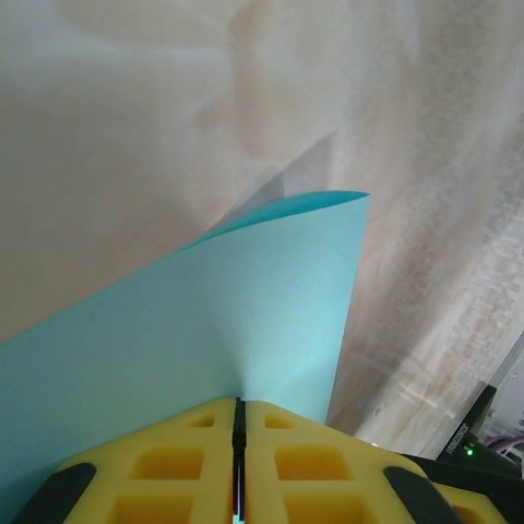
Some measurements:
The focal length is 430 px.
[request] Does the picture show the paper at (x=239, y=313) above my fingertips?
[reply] yes
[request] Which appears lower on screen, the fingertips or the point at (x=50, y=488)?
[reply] the point at (x=50, y=488)
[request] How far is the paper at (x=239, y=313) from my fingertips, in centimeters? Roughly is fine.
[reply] 3 cm
